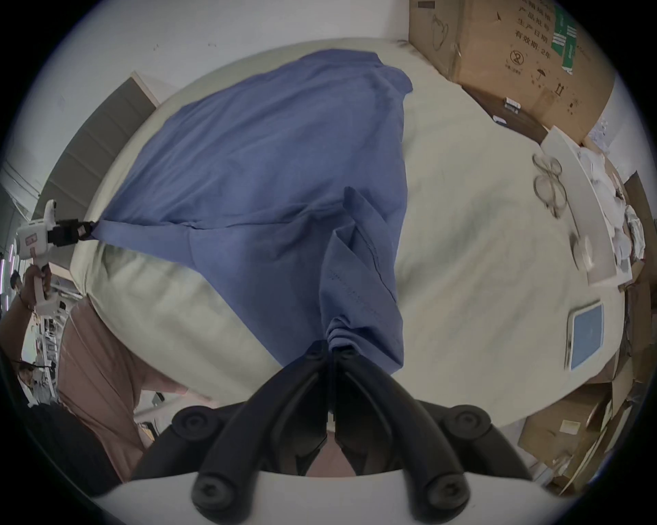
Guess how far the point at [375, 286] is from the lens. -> 127 millimetres.
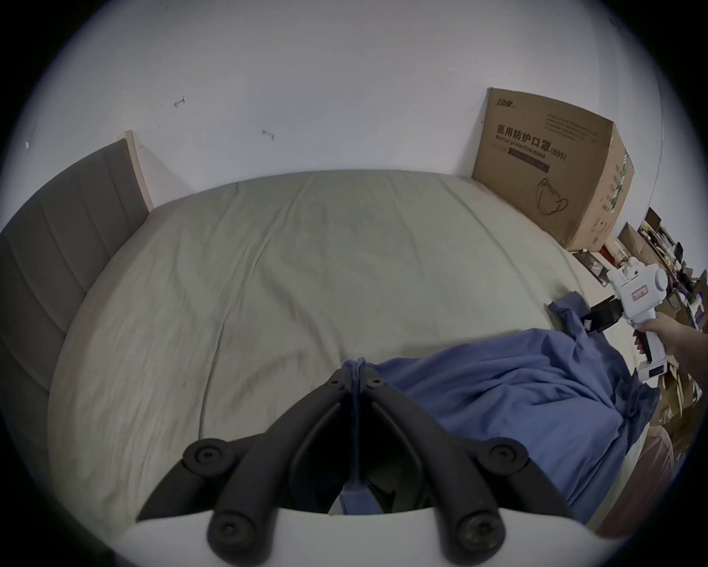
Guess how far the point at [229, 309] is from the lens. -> 251 millimetres.
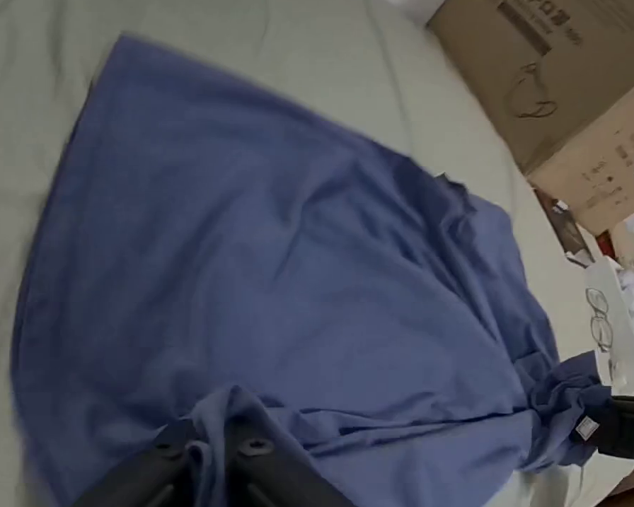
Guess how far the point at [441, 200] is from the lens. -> 409 millimetres.
